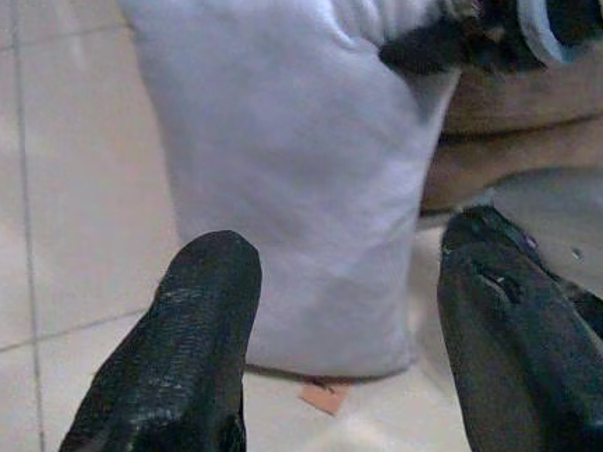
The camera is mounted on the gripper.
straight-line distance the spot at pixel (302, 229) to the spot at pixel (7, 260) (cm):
44
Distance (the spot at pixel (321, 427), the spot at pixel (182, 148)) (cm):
33
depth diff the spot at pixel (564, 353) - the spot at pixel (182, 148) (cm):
-38
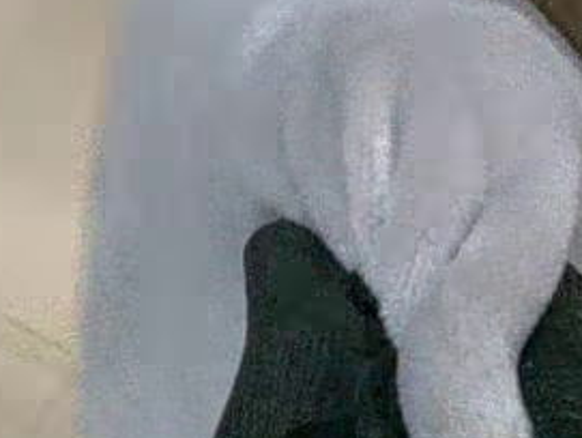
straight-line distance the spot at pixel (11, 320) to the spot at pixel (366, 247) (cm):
63
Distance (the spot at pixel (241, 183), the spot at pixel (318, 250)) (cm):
4
